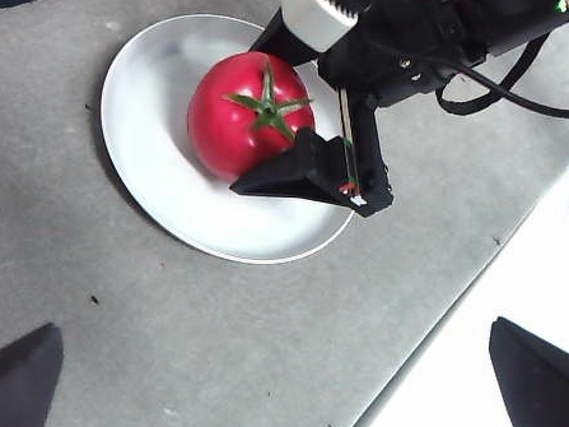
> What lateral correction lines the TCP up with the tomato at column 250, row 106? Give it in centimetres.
1.7 centimetres to the left or so.
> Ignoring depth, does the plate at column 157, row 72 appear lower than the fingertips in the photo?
No.
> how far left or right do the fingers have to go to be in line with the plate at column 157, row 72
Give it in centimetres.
8.3 centimetres to the left or so.
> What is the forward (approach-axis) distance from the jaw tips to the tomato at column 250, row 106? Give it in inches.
About 9.0 inches, forward only.
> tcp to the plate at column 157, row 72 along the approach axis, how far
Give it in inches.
Roughly 11.5 inches ahead of the tips.
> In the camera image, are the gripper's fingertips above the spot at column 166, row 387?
Yes.
